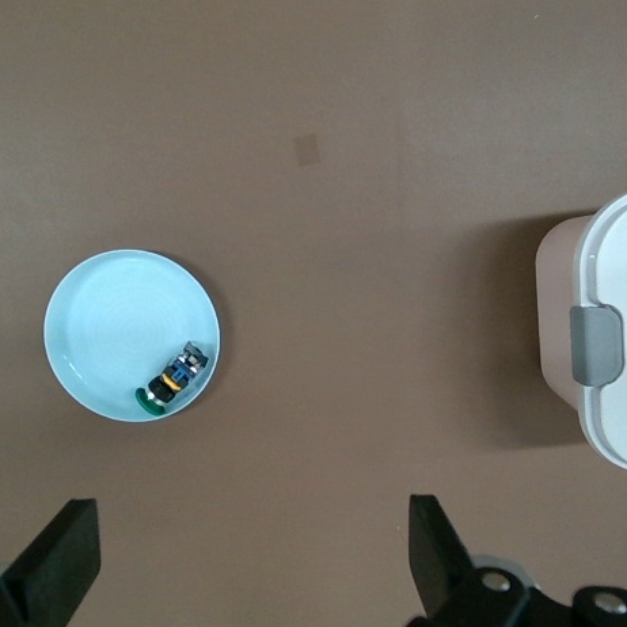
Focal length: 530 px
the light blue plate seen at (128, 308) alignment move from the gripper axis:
0.164 metres to the left; 0.026 metres up
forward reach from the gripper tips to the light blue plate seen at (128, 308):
0.401 metres
